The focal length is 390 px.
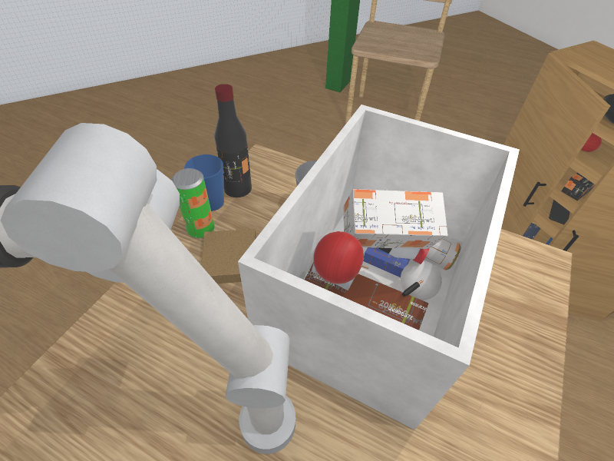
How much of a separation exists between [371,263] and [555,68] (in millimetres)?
1108

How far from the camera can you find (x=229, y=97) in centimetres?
67.2

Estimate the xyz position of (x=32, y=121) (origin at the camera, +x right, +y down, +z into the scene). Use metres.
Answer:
(-1.595, -0.636, 2.262)

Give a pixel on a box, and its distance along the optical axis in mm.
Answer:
[395,218], 544 mm

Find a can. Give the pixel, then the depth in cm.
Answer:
[193, 202], 67.3 cm

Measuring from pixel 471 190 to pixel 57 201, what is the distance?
63.3cm

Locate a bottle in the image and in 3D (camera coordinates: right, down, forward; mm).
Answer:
(232,144), at (-139, -159, 723)

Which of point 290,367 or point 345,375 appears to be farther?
point 290,367

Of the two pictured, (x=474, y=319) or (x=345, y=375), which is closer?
(x=474, y=319)

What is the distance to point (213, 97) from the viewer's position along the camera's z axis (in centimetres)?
248.2

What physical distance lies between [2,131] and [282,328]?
2468 mm

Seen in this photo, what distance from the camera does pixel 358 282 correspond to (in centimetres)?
59.2

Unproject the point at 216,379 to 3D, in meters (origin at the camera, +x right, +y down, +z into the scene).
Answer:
(-0.133, 0.219, 0.570)

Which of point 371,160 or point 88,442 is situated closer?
point 88,442

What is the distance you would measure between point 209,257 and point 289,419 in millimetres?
306

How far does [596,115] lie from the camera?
114.5 cm

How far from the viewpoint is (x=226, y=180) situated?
0.794 metres

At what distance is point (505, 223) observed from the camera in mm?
1628

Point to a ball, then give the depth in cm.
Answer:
[420,274], 62.4 cm

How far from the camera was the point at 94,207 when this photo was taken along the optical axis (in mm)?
185

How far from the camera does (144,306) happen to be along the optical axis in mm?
646
